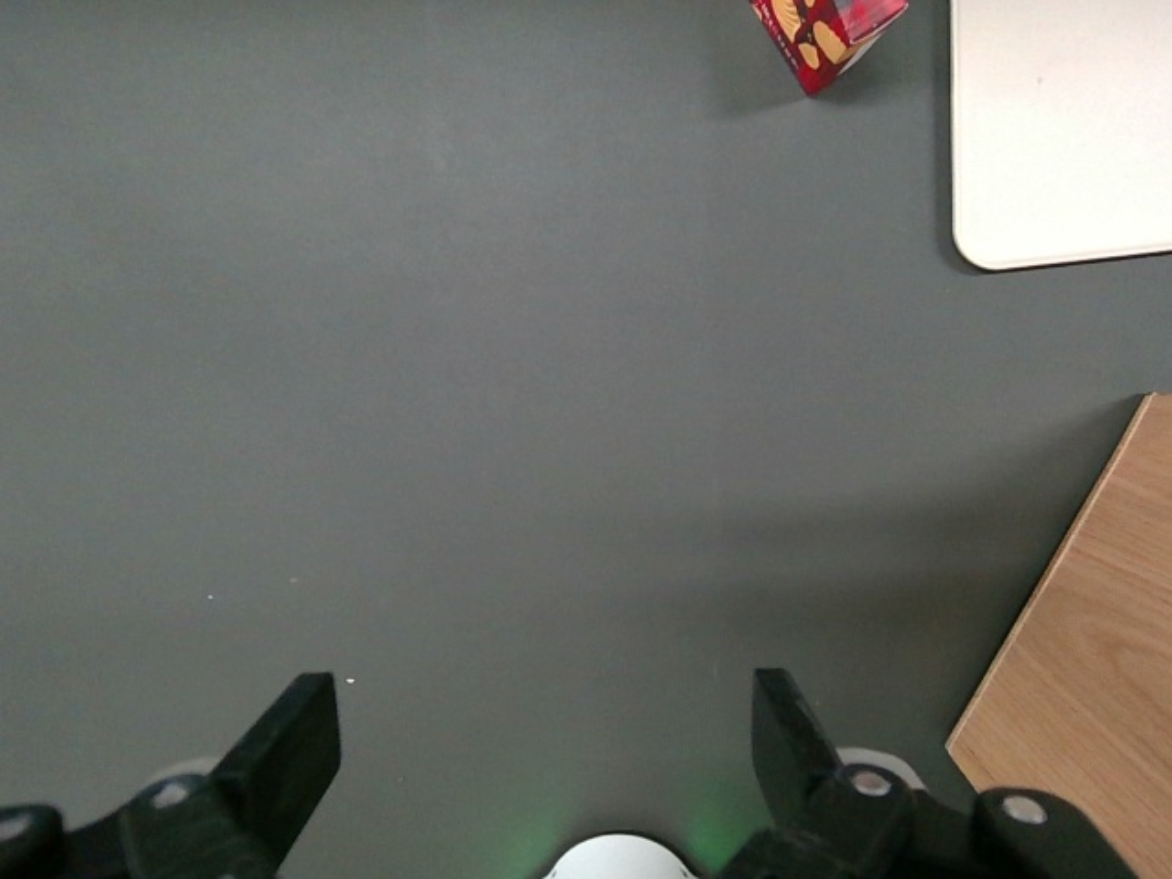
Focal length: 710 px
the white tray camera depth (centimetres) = 53.1
